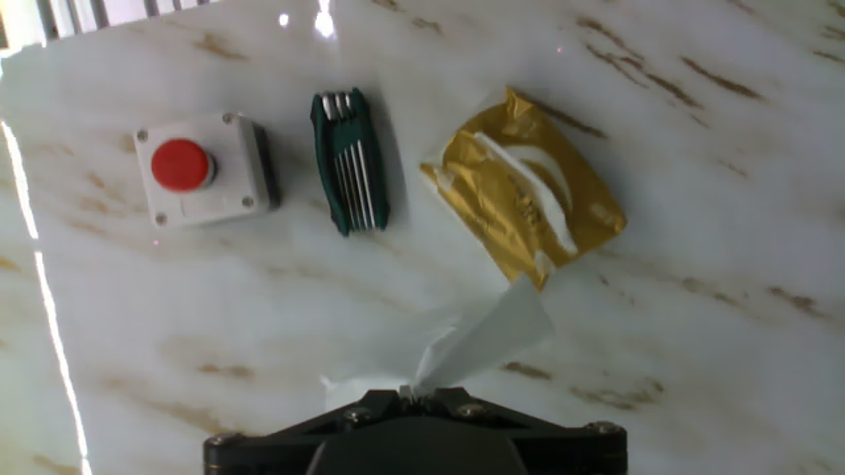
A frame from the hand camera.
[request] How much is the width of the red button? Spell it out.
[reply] Three centimetres
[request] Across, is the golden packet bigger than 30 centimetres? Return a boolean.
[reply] False
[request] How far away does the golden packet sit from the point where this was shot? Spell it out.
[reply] Forty centimetres
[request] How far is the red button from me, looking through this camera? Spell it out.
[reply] Thirty-seven centimetres
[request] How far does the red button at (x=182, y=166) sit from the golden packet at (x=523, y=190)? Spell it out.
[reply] Twenty-two centimetres
